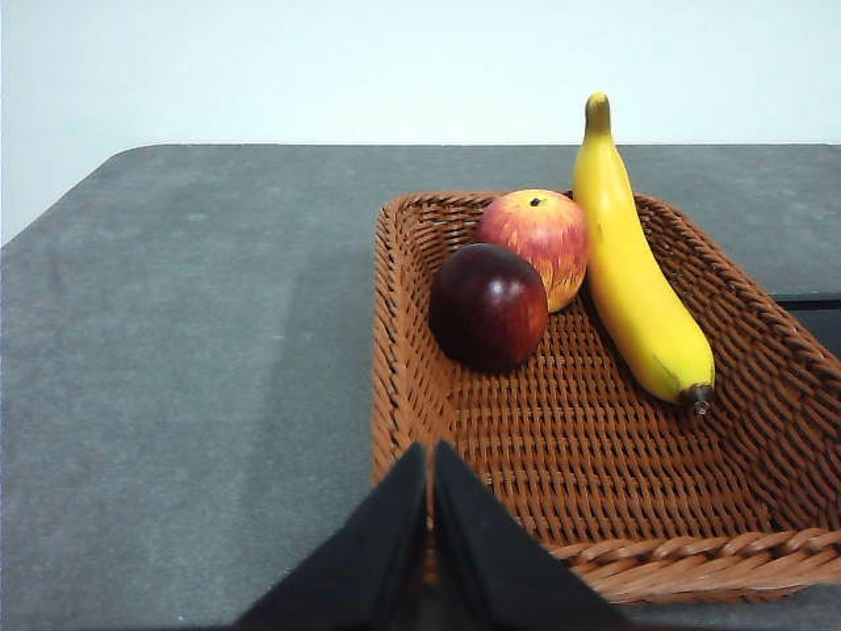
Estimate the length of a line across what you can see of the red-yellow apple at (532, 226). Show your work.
Real span ≈ 6.9 cm
Opposite edges: (502, 195), (583, 278)
Span in pixels = √((583 − 502)² + (278 − 195)²) = 116 px
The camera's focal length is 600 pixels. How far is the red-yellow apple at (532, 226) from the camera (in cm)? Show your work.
Distance from the camera = focal length × real span ÷ span in pixels = 600 × 6.9 ÷ 116 = 35.7 cm
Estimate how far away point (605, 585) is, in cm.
16.8
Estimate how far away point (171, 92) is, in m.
0.640
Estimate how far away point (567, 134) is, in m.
0.696
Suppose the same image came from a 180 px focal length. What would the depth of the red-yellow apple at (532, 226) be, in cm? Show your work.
Distance from the camera = focal length × real span ÷ span in pixels = 180 × 6.9 ÷ 116 = 10.7 cm
